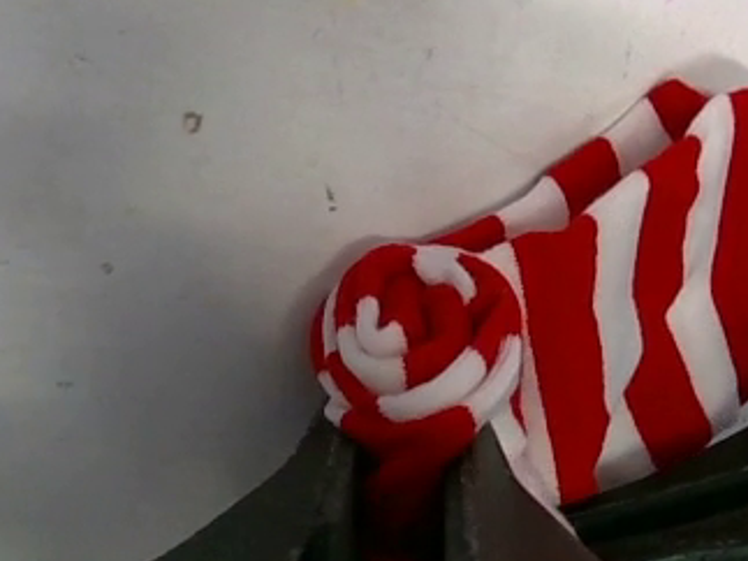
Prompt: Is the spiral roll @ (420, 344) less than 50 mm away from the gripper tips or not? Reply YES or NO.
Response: YES

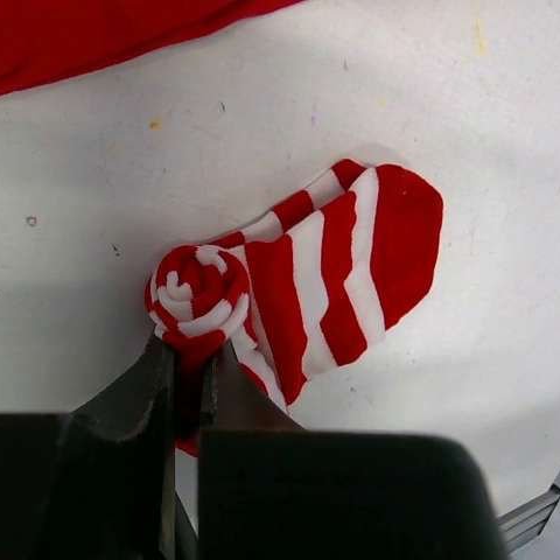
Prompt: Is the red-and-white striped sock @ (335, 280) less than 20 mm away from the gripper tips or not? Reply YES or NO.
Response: NO

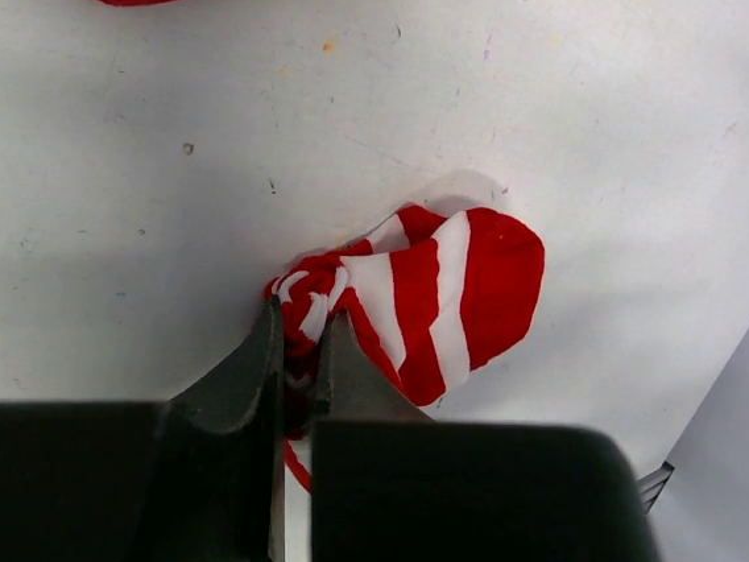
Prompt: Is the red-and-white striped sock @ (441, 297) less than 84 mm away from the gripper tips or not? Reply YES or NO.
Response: YES

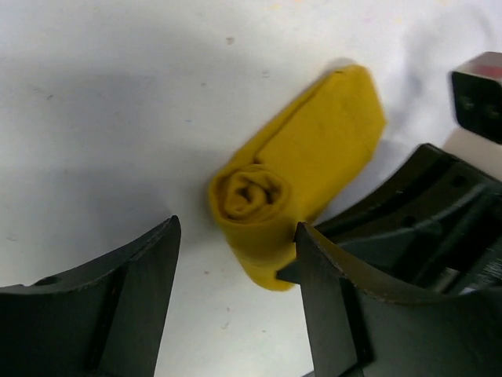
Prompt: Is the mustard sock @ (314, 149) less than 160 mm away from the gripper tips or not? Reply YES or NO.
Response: YES

